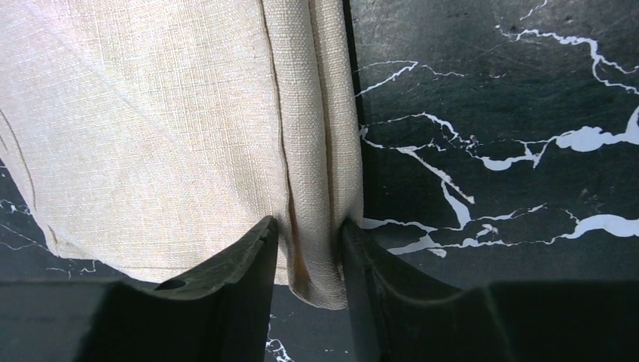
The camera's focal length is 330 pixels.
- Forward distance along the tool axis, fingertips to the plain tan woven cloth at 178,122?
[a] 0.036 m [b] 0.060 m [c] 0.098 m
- [a] 0.036 m
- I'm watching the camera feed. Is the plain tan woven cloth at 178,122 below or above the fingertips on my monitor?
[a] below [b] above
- [b] above
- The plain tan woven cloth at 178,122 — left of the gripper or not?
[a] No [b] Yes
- [b] Yes
